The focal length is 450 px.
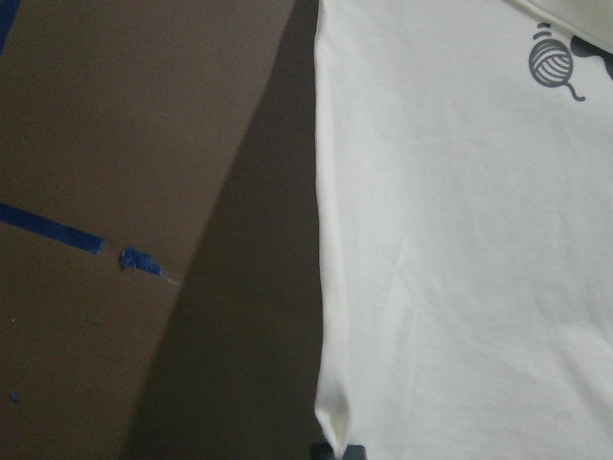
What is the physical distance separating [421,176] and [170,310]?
17.3 cm

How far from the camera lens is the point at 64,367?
259mm

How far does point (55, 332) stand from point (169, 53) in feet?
0.572

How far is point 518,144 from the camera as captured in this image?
28.6cm

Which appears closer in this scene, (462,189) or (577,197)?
(462,189)

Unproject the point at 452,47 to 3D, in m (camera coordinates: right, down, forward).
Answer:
(0.089, -0.113, 0.272)

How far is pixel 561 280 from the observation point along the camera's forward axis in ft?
0.974

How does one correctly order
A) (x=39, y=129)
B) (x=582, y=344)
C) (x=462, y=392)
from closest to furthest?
(x=39, y=129) < (x=462, y=392) < (x=582, y=344)

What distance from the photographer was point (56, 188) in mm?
254

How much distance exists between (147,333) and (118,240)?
57mm

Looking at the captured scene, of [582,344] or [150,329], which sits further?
[582,344]

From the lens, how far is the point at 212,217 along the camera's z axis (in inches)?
10.47

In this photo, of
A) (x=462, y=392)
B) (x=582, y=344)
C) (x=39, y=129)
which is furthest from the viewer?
(x=582, y=344)

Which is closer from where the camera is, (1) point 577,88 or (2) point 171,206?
(2) point 171,206

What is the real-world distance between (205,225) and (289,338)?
0.282 ft

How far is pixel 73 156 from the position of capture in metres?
0.255

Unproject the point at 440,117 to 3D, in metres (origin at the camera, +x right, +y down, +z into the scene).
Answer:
(0.081, -0.070, 0.272)

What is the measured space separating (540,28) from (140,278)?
0.293 meters

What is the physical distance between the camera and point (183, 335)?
10.50 inches

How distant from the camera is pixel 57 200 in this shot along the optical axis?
0.255 meters

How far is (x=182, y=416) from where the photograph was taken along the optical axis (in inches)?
10.60

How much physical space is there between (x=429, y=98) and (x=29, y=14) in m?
0.235

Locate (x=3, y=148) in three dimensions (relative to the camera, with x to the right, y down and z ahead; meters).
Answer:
(-0.171, -0.048, 0.250)
